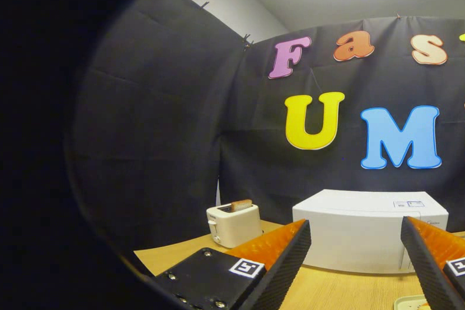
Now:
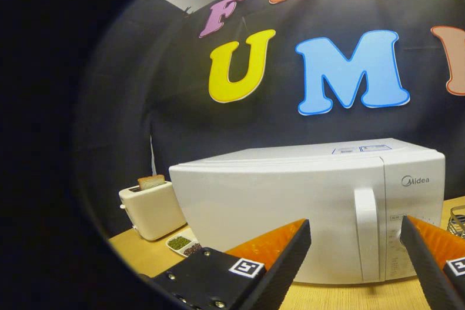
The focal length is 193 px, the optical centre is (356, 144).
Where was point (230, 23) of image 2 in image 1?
[299, 71]
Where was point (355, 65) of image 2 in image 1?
[405, 135]
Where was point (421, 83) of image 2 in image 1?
[451, 149]
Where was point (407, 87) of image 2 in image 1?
[441, 154]
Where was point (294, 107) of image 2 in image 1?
[358, 161]
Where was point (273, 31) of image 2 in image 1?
[343, 94]
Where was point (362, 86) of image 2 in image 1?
[409, 152]
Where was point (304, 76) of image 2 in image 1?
[367, 139]
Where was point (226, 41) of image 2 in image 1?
[298, 92]
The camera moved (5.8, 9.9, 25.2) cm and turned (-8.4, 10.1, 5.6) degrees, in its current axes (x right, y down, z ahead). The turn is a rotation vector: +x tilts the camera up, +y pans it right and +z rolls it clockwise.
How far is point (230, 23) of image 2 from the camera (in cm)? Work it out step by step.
Match in image 1: (299, 71)
Lens distortion: too large to triangulate
Depth ≈ 55.8 cm
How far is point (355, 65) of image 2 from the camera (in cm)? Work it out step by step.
Match in image 1: (405, 135)
Lens distortion: too large to triangulate
Depth ≈ 54.3 cm
